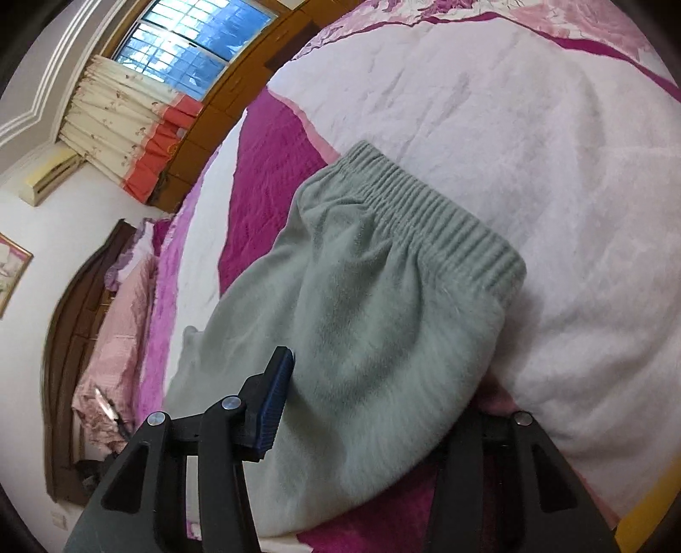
(1) the depth at the surface at x=319, y=301 in cm? No need to be exact.
Solution: Around 10 cm
(2) Which is closer to the camera if you compare the surface at x=539, y=159 and the surface at x=270, y=145?
Solution: The surface at x=539, y=159
(3) What is the distance between the camera and the surface at x=266, y=140 in cm? No need to be exact.
Solution: Around 37 cm
(4) In the actual world, the surface at x=310, y=410 is how far from the surface at x=266, y=140 in cm? No need to be exact.
Solution: Around 42 cm
(5) Depth to the surface at x=133, y=200, please. Use cm. No need to be exact.
Solution: Around 191 cm
(6) camera to the surface at x=525, y=245 distance pls
Use cm. No need to be exact.
Solution: Around 8 cm
(7) What's the distance between the surface at x=525, y=245 and the surface at x=319, y=301 in cm? No need to be exact.
Solution: Around 8 cm
(8) How far back from the lens is the surface at x=310, y=410 in cm? No need to be exact.
Solution: Around 10 cm
